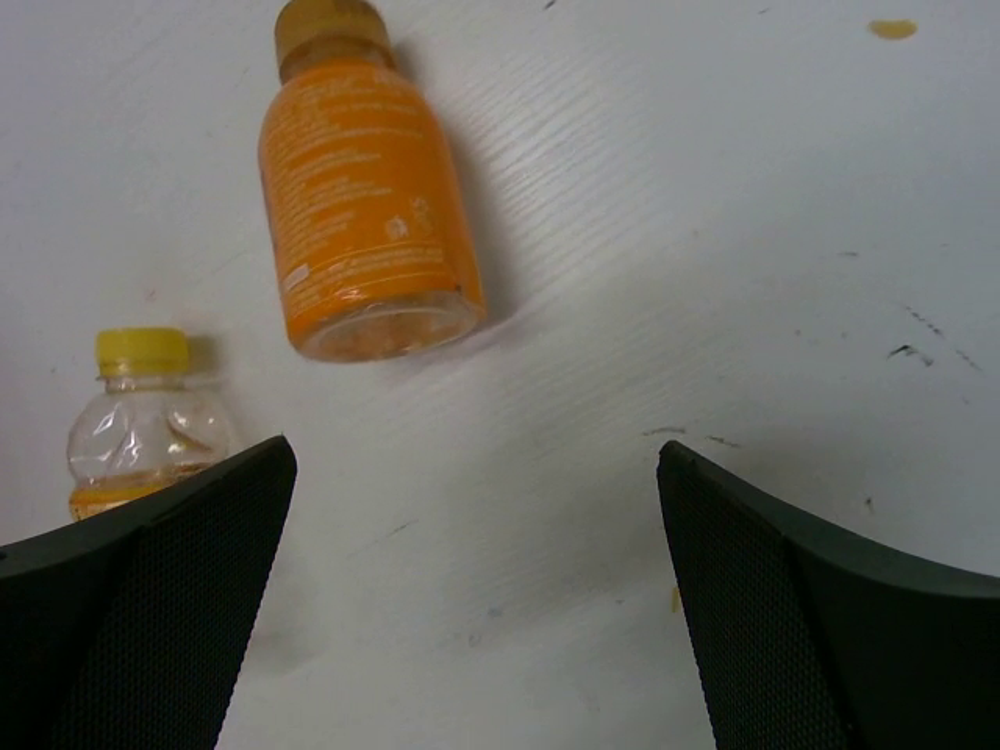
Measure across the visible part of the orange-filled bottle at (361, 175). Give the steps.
True size ~ 6.0 cm
Endpoints: (263, 193), (452, 159)
Apparent size = sqrt((452 - 263)**2 + (193 - 159)**2) = 192 px
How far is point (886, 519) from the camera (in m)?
0.216
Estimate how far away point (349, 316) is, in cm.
17.1
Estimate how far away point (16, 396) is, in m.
0.285
